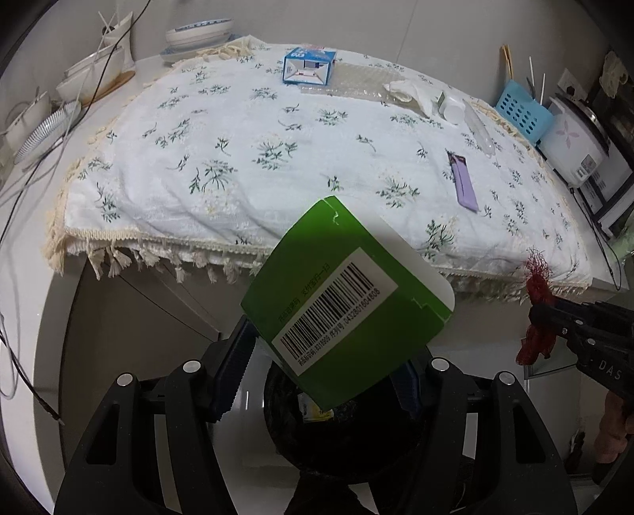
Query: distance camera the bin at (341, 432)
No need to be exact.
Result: 42 cm
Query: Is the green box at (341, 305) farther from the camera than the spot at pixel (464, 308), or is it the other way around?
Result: the spot at pixel (464, 308)
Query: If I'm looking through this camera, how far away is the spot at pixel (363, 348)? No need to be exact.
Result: 7 cm
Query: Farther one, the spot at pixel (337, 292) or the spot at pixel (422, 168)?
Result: the spot at pixel (422, 168)
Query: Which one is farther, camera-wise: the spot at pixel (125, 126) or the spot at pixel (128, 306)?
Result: the spot at pixel (128, 306)
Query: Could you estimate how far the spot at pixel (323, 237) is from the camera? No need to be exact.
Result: 7 cm
